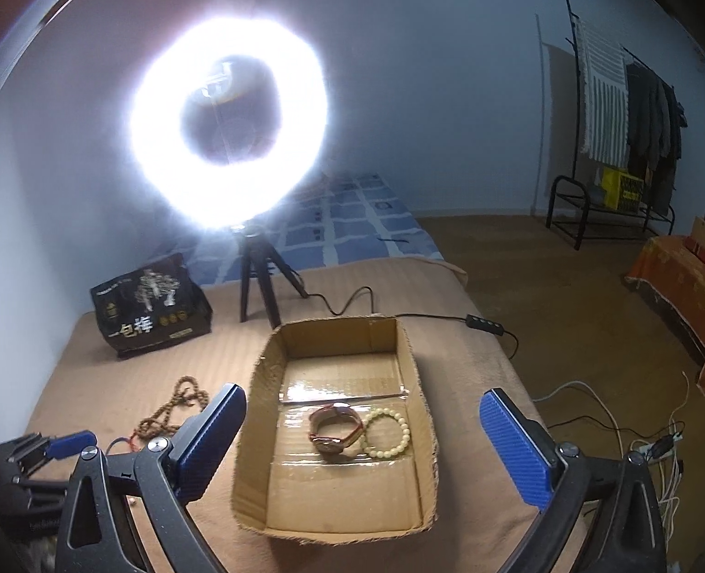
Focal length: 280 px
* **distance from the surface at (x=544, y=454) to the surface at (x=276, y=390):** 12.1in
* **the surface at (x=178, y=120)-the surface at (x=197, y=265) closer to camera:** The surface at (x=178, y=120)
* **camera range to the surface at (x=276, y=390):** 12.4in
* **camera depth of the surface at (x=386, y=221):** 31.6in
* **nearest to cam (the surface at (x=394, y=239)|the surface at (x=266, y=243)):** The surface at (x=266, y=243)
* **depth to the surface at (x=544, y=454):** 2.3in
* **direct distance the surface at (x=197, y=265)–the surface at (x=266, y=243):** 16.8in
